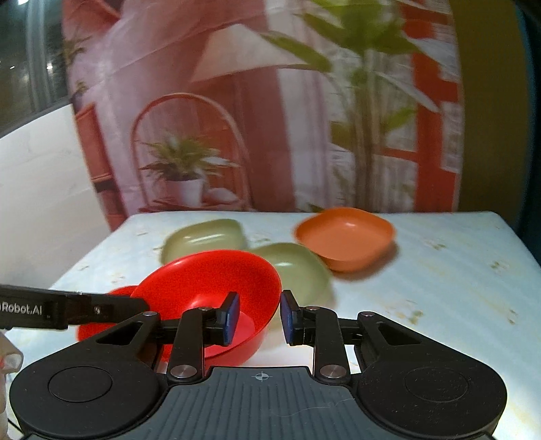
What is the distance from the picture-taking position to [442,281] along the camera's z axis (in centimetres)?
28.5

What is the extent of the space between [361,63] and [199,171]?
50.6cm

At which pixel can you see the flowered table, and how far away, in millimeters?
[441, 289], 274 millimeters

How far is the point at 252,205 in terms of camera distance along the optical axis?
2.268 ft

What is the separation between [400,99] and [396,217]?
24.7cm

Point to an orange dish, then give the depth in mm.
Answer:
(346, 237), 423 mm

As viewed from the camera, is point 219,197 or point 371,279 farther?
point 219,197

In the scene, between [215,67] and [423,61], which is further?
[215,67]

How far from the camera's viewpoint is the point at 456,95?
1.226 ft

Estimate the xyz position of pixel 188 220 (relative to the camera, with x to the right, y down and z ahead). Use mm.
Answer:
(-203, 0, 606)

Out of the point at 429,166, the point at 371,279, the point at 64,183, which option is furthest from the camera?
the point at 64,183

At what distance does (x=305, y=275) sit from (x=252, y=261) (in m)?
0.161

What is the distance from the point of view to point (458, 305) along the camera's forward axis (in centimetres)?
24.2

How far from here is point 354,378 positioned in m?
0.052

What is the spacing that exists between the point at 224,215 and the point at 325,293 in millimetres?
378

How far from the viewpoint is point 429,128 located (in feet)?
1.420

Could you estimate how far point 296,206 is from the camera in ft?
2.117

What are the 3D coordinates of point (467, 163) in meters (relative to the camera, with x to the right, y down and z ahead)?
(0.438, -0.133, 0.428)

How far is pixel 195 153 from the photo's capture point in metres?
0.669
